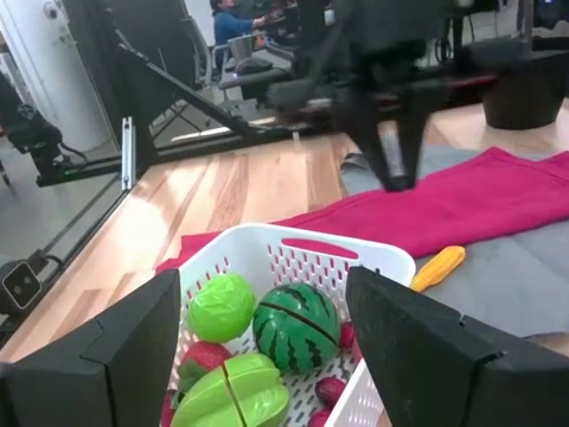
The lateral offset of the green round fruit near (221, 305) from the gripper fingertips is 16 mm left.
Looking down the gripper's axis, the fingertips are behind the watermelon near (295, 326) by 116 mm.
Measured in the wrist cam image, the green round fruit near (221, 305)'s vertical distance from the end effector's aim line is 95 mm down.
Moving straight along its axis, the tool tip reaches the level of the green round fruit near (221, 305) after 131 mm.
The side offset from the fingertips to the watermelon near (295, 326) works out to 34 mm right.
In gripper coordinates, the vertical delta from the gripper's pointing axis to the watermelon near (295, 326) is 101 mm down.
